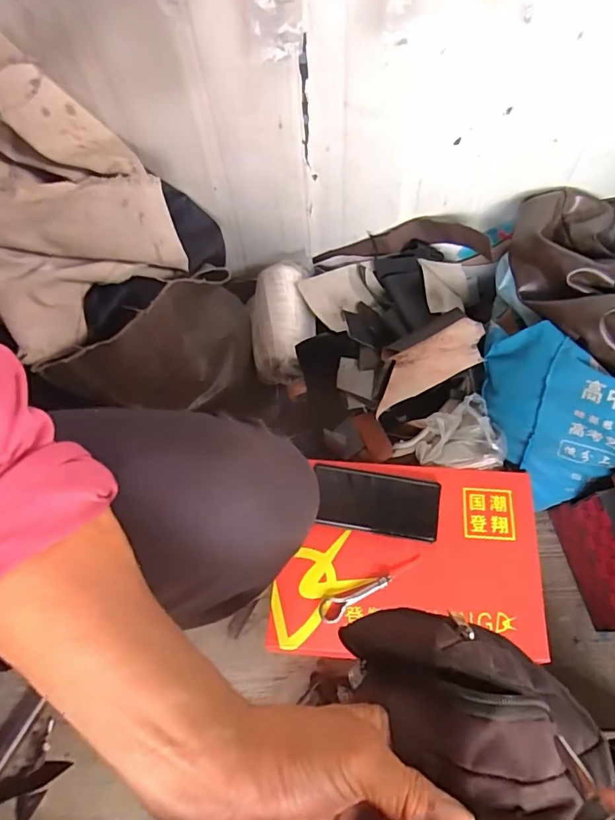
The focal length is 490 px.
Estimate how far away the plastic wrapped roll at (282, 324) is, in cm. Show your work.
Edge pixels: (277, 262), (288, 385)
Physical size ~ 17.3 cm
Apparent size = sqrt((288 - 277)**2 + (385 - 262)**2) = 123 px
Distance from the camera = focal length * physical size / apparent size = 490 * 17.3 / 123 = 68.9 cm
